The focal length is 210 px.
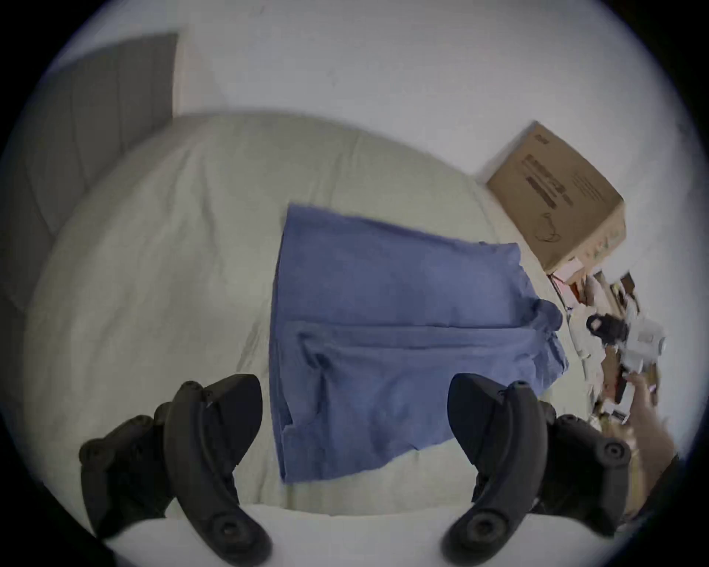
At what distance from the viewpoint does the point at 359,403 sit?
194 millimetres

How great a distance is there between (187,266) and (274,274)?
4.47 inches

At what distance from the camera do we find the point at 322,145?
0.460 meters

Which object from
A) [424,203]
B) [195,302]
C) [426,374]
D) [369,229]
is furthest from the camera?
[424,203]

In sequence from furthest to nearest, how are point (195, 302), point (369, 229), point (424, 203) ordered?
point (424, 203), point (369, 229), point (195, 302)

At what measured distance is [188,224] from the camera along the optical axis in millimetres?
227

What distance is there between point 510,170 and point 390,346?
1126 mm

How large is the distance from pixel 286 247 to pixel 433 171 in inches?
25.13

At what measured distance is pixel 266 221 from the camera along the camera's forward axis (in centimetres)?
27.4

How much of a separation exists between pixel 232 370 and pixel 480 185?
1.140m

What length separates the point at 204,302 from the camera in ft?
0.626

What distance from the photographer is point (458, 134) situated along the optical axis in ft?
2.272

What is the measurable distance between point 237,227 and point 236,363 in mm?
179

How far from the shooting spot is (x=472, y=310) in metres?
0.321

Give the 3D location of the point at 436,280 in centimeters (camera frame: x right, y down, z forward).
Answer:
(13.3, -0.6, 32.6)

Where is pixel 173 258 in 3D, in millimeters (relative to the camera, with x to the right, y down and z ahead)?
(-228, -32, 198)

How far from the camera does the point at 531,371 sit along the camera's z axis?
29.9 centimetres

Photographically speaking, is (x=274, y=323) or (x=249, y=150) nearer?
(x=274, y=323)

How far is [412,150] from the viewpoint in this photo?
28.03 inches

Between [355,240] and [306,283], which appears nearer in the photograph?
[306,283]

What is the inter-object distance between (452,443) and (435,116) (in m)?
0.997

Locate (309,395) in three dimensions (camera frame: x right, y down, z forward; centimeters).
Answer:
(-4.4, 10.8, 18.4)

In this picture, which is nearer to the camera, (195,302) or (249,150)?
(195,302)
